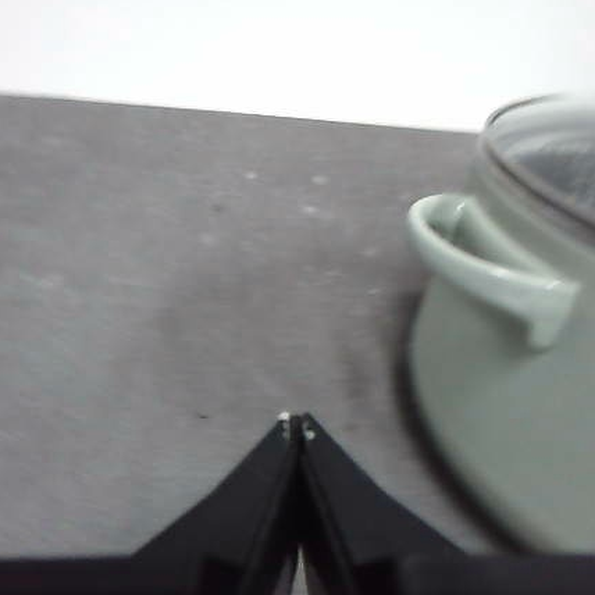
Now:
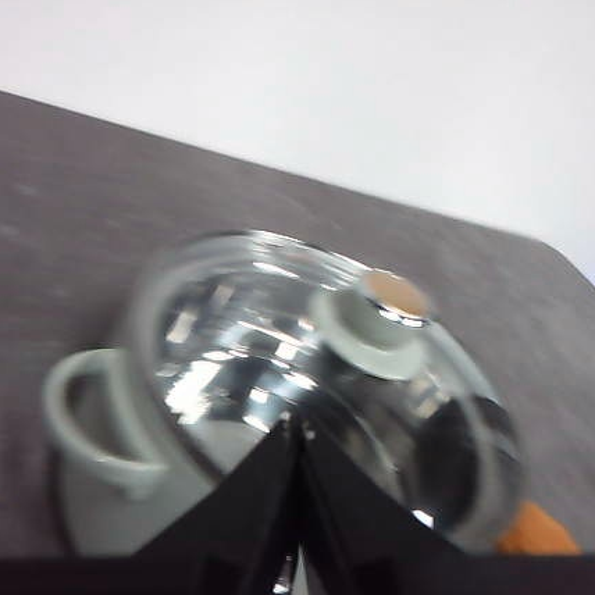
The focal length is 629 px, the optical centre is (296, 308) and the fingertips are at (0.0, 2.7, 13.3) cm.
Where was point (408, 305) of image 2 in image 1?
out of view
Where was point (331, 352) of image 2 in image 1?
out of view
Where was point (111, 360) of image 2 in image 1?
[469, 205]
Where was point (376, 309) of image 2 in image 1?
out of view
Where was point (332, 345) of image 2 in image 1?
out of view
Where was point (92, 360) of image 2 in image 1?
[445, 204]
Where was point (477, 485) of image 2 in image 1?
out of view
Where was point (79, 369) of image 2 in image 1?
[436, 211]
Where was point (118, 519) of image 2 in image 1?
[510, 386]
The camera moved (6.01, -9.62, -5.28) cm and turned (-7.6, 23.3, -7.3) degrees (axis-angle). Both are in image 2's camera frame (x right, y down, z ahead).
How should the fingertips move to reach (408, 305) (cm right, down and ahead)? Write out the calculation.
Same point in image 1: out of view, so can't triangulate
Depth: about 31.9 cm
Right of the camera = (x - centre x) * depth / focal length = (408 - 296) * 31.9 / 629 = 5.7 cm
Down from the camera = (y - centre y) * depth / focal length = (305 - 308) * 31.9 / 629 = -0.2 cm
Offset = (right, down, depth) - fingertips = (5.7, -0.2, 31.9) - (0.0, 2.7, 13.3) = (5.7, -2.9, 18.6) cm
If I closed now, would that point be between the fingertips? no
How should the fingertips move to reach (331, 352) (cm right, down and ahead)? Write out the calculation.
Same point in image 1: out of view, so can't triangulate
Depth: about 32.0 cm
Right of the camera = (x - centre x) * depth / focal length = (331 - 296) * 32.0 / 629 = 1.8 cm
Down from the camera = (y - centre y) * depth / focal length = (352 - 308) * 32.0 / 629 = 2.2 cm
Offset = (right, down, depth) - fingertips = (1.8, 2.2, 32.0) - (0.0, 2.7, 13.3) = (1.8, -0.5, 18.7) cm
If I closed now, would that point be between the fingertips? no
